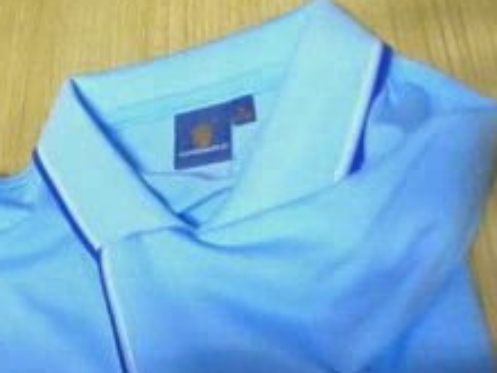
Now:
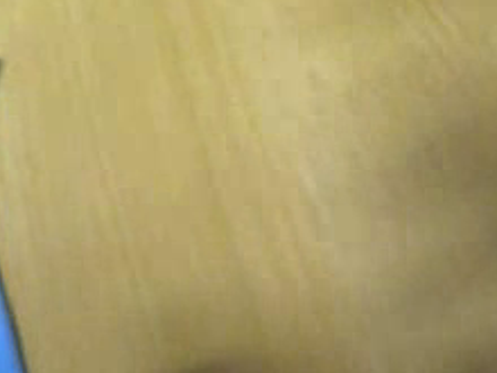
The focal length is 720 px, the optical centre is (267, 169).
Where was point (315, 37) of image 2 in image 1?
out of view
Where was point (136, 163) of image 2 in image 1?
out of view
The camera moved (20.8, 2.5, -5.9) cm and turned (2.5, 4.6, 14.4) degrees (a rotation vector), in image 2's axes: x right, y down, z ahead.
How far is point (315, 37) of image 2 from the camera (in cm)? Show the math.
Same point in image 1: out of view, so can't triangulate
Estimated depth ≈ 28.0 cm
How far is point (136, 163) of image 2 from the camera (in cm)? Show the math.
Same point in image 1: out of view, so can't triangulate
Estimated depth ≈ 28.9 cm
